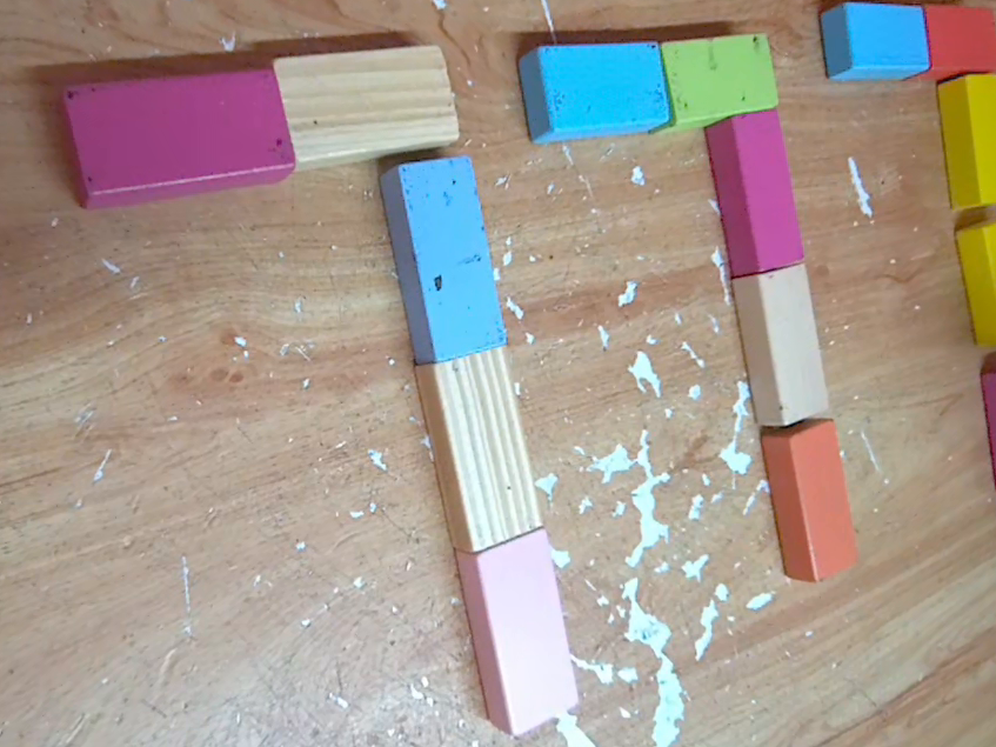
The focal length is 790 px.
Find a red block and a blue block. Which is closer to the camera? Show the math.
Red block: at (966, 40), depth: about 39.9 cm
Blue block: at (440, 246), depth: about 25.6 cm
Depths: 25.6 < 39.9
Closer: blue block
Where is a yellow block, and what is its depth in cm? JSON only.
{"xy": [974, 122], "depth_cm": 39.3}
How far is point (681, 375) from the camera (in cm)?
31.8
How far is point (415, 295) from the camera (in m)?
0.26
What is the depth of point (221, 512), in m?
0.24
